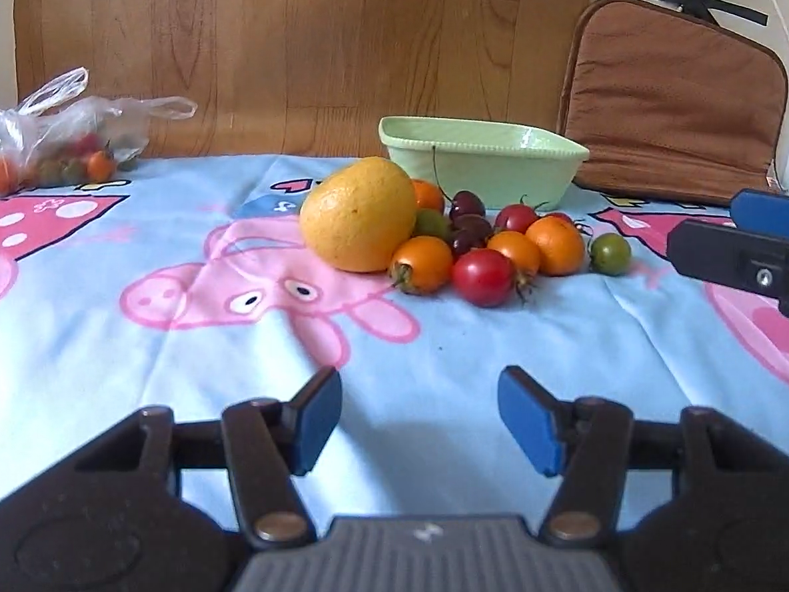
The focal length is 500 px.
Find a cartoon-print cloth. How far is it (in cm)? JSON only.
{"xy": [81, 337], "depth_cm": 19.4}
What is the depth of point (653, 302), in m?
0.269
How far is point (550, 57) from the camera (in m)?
0.562
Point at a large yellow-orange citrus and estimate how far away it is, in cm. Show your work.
Location: (359, 215)
Opposite edges: (324, 262), (397, 164)
Size in pixels = √((397 − 324)² + (262 − 164)²) = 122 px
Physical size ≈ 6.6 cm
Distance from the camera = focal length × physical size / size in pixels = 500 × 6.6 / 122 = 27.0 cm
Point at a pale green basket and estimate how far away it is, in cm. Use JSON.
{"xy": [482, 160], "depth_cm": 37.0}
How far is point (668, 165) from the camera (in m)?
0.597
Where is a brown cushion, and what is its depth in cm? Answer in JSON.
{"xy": [674, 111], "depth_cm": 58.3}
